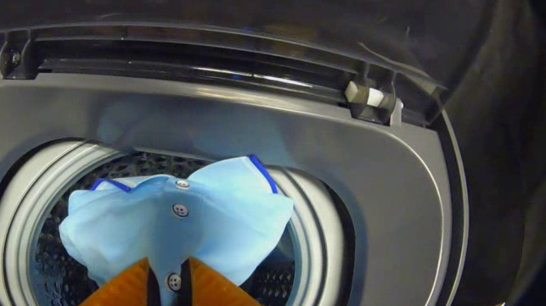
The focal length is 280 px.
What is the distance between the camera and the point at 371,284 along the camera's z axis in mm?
159

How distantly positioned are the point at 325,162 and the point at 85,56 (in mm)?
164

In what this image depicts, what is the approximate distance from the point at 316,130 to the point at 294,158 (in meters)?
0.03

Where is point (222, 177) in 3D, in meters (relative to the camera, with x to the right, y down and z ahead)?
(-0.030, 0.017, 0.165)

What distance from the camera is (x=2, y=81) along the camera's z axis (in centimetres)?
9.8

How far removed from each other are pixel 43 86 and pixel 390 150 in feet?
0.65

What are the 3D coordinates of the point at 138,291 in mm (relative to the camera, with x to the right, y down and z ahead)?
(-50, 67, 92)

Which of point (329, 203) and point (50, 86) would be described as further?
point (329, 203)

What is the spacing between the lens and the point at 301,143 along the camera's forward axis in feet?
0.54

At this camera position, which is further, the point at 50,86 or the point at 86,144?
the point at 86,144

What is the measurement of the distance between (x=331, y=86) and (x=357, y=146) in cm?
4.1

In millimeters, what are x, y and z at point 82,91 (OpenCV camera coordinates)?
(-96, -38, 117)

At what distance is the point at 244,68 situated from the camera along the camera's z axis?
0.15m

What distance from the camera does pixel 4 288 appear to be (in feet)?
0.32

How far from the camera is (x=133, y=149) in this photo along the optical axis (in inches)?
6.68

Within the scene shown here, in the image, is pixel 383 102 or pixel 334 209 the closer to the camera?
pixel 383 102

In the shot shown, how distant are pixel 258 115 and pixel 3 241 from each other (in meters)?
0.20

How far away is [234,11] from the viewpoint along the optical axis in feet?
0.38

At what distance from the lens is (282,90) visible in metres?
0.15

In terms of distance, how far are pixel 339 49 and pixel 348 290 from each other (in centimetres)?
17.3

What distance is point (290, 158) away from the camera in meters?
0.18
